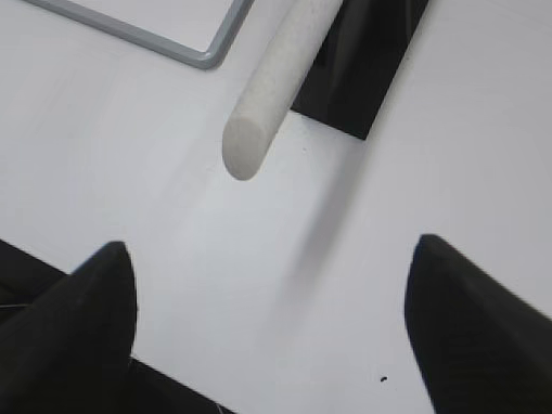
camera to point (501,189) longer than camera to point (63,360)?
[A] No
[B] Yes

B

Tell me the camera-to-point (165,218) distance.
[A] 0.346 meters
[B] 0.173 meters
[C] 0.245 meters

A

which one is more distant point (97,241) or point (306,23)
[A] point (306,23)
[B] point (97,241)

B

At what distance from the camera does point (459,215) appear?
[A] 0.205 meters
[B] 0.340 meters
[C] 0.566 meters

B

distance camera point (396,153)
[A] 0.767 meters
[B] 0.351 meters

B

